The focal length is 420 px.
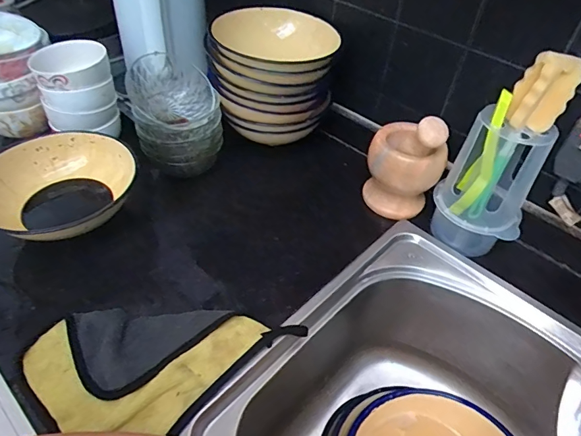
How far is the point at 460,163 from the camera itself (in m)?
0.526

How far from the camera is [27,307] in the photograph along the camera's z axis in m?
0.484

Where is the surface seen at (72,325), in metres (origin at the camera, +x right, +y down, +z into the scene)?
(-0.234, 0.115, 0.451)

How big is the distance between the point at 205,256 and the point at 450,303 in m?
0.333

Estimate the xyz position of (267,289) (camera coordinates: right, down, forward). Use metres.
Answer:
(-0.028, 0.088, 0.520)

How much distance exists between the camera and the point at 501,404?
59.8 cm

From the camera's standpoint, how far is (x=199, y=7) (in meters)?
0.724

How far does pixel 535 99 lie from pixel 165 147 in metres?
0.455

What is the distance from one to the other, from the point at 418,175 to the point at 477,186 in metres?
0.075

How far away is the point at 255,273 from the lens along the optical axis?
1.764 ft

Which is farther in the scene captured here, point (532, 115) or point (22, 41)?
point (22, 41)

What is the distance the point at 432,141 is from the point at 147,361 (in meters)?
0.409

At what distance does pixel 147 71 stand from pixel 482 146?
459 mm

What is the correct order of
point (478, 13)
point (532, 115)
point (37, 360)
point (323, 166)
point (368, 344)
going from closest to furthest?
1. point (37, 360)
2. point (532, 115)
3. point (478, 13)
4. point (368, 344)
5. point (323, 166)

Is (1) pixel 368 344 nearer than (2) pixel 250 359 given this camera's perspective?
No

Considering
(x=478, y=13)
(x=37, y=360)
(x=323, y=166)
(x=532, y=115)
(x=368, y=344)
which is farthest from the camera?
(x=323, y=166)

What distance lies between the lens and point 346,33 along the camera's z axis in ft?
2.120

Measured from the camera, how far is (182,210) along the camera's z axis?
0.610m

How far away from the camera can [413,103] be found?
63.8cm

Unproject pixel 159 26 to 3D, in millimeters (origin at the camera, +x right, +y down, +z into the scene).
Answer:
(-214, -313, 686)

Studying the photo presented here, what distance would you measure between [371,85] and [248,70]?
0.221m

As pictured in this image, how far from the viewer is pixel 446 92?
60.1 centimetres

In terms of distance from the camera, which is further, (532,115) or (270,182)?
(270,182)
